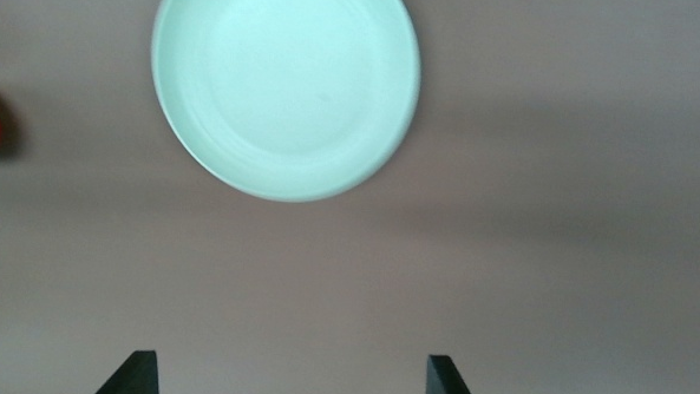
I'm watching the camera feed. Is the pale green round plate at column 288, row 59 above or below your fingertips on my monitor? above
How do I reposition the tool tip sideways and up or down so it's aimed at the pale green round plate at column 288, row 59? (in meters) left by 0.020 metres / up by 0.152 metres
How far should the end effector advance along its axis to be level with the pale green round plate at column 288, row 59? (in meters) 0.259 metres
